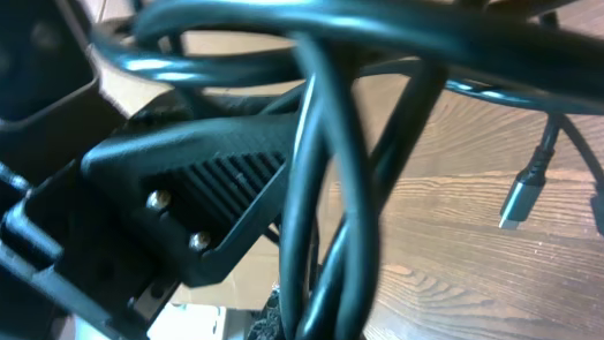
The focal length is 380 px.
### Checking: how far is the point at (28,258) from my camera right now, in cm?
approximately 12.1 cm

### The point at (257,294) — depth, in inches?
approximately 40.0 in

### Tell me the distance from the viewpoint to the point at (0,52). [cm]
approximately 11.6 cm

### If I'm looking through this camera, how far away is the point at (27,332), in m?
approximately 0.206 m

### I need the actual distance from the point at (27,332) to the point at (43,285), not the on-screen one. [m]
approximately 0.118 m

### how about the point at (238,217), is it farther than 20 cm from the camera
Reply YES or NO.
NO

